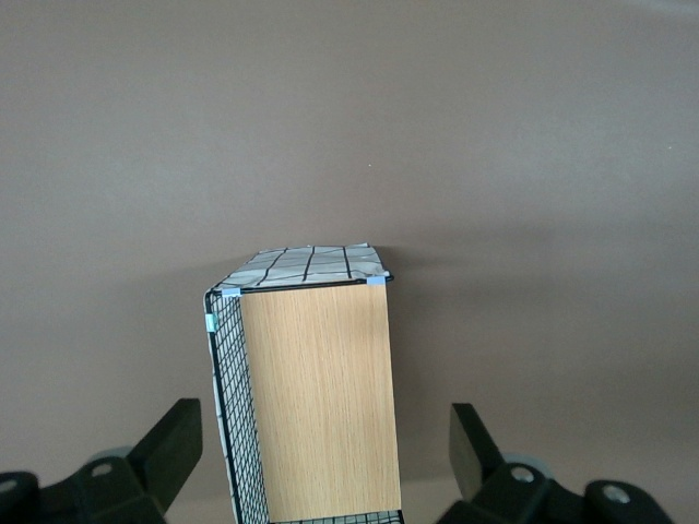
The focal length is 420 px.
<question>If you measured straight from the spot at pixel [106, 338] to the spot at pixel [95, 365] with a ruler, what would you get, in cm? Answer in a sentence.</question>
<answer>Going straight from the spot at pixel [106, 338] to the spot at pixel [95, 365] covers 4.1cm.</answer>
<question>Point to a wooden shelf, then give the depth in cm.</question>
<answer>[318, 399], 41.0cm</answer>
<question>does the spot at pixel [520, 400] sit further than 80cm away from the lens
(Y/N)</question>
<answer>N</answer>
